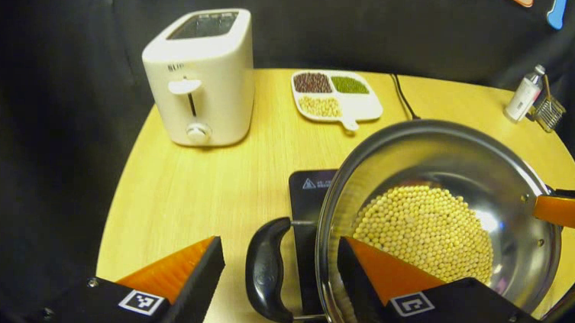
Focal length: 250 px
### Would you say the black cooktop near (x=306, y=188) sits under 10 centimetres away from the camera? Yes or no?
no

### Please tell me the depth of the point at (x=203, y=69) as seen from the camera. Use centimetres.
around 21.3 centimetres

### How far from the wooden table near (x=190, y=196) is the point at (x=423, y=224), in centimetres?
around 25.2 centimetres

### How far from the camera would you say the toaster near (x=201, y=78) is, in centimetres?
around 22.1 centimetres

### Now find how far the bean tray near (x=335, y=95) is from the black cooktop near (x=306, y=188). Use centimetres.
around 24.1 centimetres

### 44 centimetres: is the wooden table near (x=190, y=196) farther than that from the camera? Yes or no?
no

### Distance of the pot near (x=442, y=227) from the lens, in centimetres?
around 20.5 centimetres

